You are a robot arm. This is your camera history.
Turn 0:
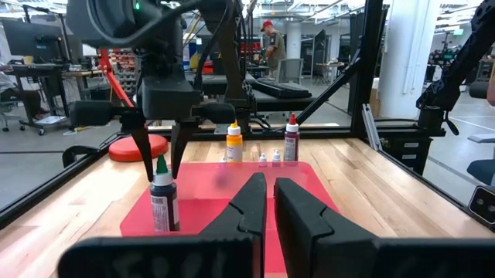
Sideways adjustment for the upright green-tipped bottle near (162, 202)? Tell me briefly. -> 13.1 cm left or so.
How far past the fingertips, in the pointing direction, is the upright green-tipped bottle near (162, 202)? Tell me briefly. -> About 19.5 cm, forward only.
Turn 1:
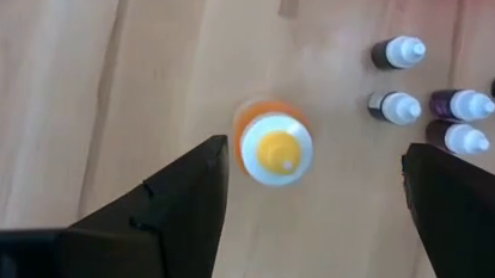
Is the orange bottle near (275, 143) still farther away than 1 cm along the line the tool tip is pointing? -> Yep.
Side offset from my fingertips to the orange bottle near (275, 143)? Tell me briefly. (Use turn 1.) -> 1.4 cm left or so.
